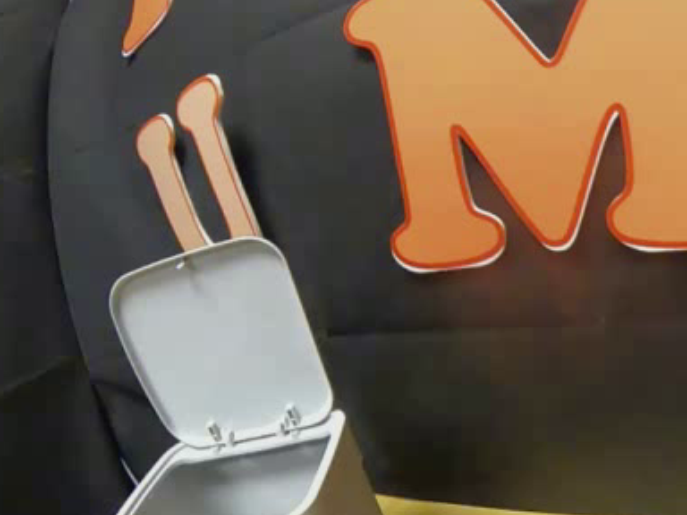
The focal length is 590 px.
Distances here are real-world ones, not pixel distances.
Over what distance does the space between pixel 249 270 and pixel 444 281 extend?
8.92 inches

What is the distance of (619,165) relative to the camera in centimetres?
49.3

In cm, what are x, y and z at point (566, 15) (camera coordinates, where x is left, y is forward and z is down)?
(-17.3, 47.8, -26.3)

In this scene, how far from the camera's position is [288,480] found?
2.175 ft

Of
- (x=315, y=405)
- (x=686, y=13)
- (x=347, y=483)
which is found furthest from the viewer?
(x=315, y=405)

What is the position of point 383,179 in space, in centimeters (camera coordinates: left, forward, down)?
(-4.2, 66.3, -9.8)

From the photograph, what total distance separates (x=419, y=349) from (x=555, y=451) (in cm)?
23.2

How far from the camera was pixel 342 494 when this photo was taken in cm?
50.2

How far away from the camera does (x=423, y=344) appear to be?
2.364ft

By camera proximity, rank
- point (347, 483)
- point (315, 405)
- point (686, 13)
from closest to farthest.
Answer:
1. point (686, 13)
2. point (347, 483)
3. point (315, 405)

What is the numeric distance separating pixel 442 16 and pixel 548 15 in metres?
0.109

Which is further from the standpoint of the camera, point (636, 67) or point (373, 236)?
point (373, 236)

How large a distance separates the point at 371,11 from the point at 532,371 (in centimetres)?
50.3

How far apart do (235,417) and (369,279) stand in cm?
24.8

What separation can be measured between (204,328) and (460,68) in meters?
0.391

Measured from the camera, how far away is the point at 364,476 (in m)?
0.589

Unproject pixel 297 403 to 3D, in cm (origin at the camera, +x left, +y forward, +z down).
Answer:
(5.9, 63.8, 17.4)

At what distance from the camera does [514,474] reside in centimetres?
73.0

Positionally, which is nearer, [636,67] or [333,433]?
[636,67]

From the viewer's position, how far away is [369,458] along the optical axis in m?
0.895

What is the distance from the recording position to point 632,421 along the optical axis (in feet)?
1.910

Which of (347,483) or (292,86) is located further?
(292,86)

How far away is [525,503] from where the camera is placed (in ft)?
2.485
